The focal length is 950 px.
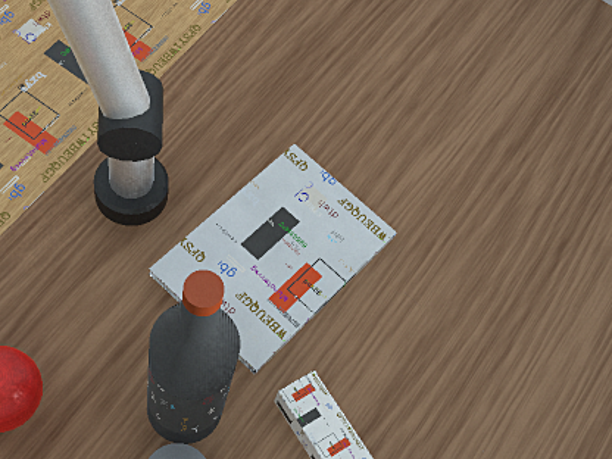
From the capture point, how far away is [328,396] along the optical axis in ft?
3.106

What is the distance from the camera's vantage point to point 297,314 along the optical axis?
39.52 inches

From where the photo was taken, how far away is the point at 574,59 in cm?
124.1

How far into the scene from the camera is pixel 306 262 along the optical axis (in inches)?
40.65

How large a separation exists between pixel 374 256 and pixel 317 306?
9.7 cm

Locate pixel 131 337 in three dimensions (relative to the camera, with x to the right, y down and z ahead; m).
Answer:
(-0.180, 0.112, 0.977)

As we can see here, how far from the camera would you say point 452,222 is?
43.34 inches

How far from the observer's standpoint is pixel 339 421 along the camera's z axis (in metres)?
0.937

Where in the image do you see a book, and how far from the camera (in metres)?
[278,252], 1.033 metres

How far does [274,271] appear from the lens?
102.2 centimetres

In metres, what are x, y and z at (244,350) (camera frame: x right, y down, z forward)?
(-0.063, 0.125, 0.976)

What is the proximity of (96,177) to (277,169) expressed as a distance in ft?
0.665

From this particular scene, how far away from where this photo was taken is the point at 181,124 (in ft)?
3.619
